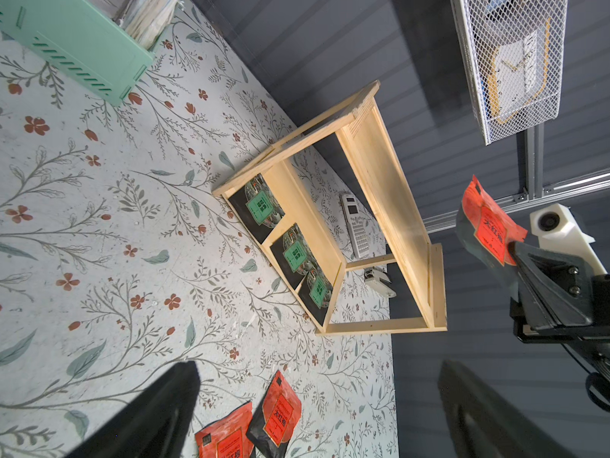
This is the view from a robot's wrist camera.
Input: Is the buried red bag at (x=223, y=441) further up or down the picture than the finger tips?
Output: In the picture, the buried red bag at (x=223, y=441) appears further down.
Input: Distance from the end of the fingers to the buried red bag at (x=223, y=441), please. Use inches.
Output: 11.6 inches away.
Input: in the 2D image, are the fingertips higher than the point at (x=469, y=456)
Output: Yes.
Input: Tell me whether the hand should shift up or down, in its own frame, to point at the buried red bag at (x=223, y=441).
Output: It's down in the gripper's frame.
